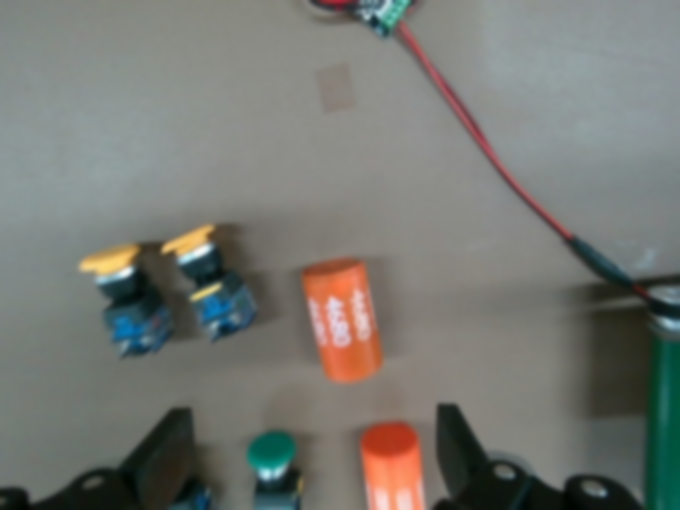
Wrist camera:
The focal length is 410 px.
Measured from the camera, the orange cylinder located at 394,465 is 30.5cm away.
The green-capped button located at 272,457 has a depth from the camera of 32.3cm.
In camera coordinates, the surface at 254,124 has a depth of 29.2cm.
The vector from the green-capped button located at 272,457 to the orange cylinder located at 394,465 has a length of 9.6cm.
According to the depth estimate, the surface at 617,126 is 28.3cm from the camera.
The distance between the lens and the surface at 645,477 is 28.0cm.
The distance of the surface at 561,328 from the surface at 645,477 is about 10.9cm.
